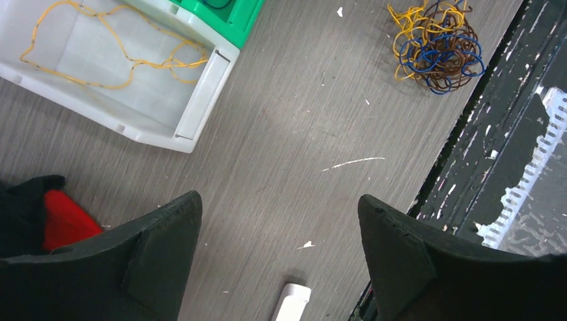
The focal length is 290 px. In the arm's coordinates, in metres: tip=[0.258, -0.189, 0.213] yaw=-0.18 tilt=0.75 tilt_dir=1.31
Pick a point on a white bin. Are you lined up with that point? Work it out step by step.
White bin: pixel (156, 110)
Going straight down, the gripper lands at: (269, 157)
Error right in the image: about -0.127 m
Error up in the image: about 0.055 m
Image right, in the arm's axes = (cos(yaw), sin(yaw)) = (cos(-0.18), sin(-0.18)) = (0.984, -0.179)
Image up, in the arm's axes = (-sin(yaw), cos(yaw)) = (0.179, 0.984)
Move = error right * image right + error up * image up = -0.127 * (0.984, -0.179) + 0.055 * (0.179, 0.984) = (-0.115, 0.077) m
Target = tip + move = (0.258, -0.189) + (-0.115, 0.077) = (0.143, -0.112) m
Length of the move = sqrt((-0.115)^2 + 0.077^2) = 0.138 m
Lined up (within 0.02 m)? 0.138 >= 0.02, so no
